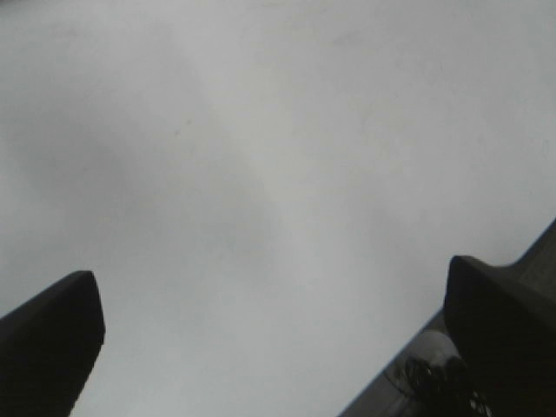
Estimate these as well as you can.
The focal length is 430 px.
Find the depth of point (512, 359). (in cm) 9.3
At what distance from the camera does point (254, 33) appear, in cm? 28.5
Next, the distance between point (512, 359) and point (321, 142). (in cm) 22.2
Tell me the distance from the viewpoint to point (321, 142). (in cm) 30.3
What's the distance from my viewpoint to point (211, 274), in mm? 254
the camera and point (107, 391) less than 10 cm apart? No
